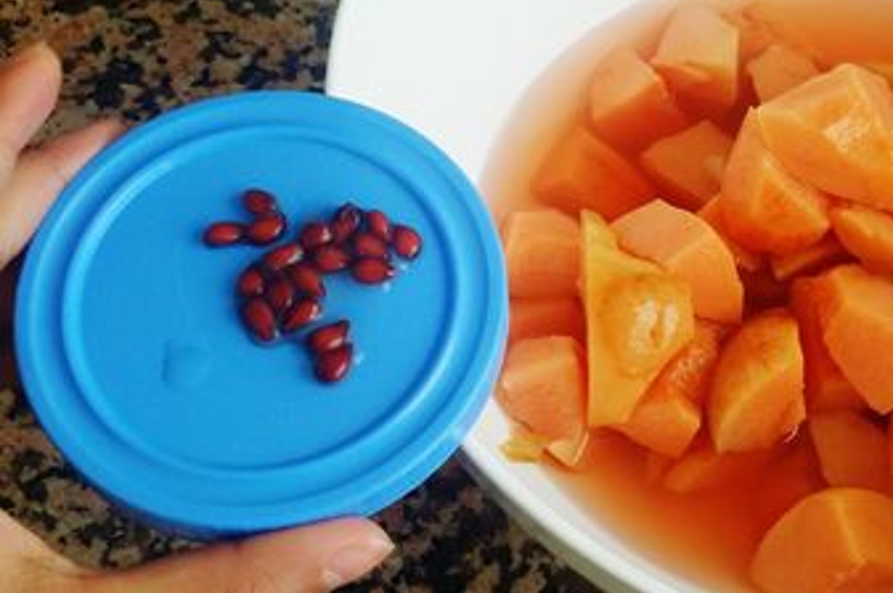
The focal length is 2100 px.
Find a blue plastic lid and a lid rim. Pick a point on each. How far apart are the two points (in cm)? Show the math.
Blue plastic lid: at (192, 348), depth ≈ 49.4 cm
Lid rim: at (345, 477), depth ≈ 48.5 cm
Difference in the image plane ≈ 4.8 cm
Depth difference = 49.4 - 48.5 = 0.9 cm
Distance = √(difference in the image plane² + depth difference²) = √(4.8² + 0.9²) = 4.9 cm
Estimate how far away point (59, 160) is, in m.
0.549
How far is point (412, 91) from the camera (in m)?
0.595
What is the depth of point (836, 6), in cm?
72.1
